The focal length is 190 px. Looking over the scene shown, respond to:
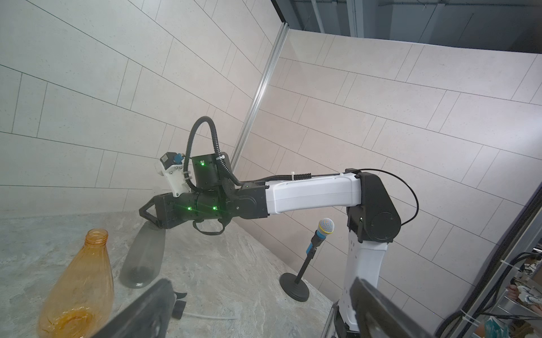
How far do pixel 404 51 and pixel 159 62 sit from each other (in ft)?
2.757

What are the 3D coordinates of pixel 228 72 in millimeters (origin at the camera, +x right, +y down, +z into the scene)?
(-145, -408, 786)

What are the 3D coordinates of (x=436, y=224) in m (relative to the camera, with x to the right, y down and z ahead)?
(0.561, 0.145, 0.610)

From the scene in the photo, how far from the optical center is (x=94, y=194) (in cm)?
60.6

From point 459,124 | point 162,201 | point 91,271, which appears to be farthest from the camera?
point 459,124

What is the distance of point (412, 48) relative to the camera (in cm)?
67.0

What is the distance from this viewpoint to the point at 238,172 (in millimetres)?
1001

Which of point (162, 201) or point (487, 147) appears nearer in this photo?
point (162, 201)

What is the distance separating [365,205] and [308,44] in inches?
31.19

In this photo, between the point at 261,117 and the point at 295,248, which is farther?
the point at 261,117

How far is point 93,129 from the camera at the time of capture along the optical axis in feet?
1.771

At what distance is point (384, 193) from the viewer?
34.0 centimetres

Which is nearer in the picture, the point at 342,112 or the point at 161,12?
the point at 161,12

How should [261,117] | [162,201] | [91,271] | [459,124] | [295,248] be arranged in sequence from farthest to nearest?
[261,117]
[295,248]
[459,124]
[162,201]
[91,271]

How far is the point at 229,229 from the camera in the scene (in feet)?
2.727

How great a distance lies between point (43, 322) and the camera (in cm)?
30.1

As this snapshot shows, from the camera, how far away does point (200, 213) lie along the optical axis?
1.321 ft

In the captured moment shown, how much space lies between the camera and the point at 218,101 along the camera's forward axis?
2.645 ft

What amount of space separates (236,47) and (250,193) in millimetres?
667

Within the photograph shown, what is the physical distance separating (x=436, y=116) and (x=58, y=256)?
3.610 feet

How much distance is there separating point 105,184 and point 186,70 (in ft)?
1.466

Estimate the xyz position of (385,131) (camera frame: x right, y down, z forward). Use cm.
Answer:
(44.9, -15.6, 69.3)

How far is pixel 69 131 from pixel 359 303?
72.1cm
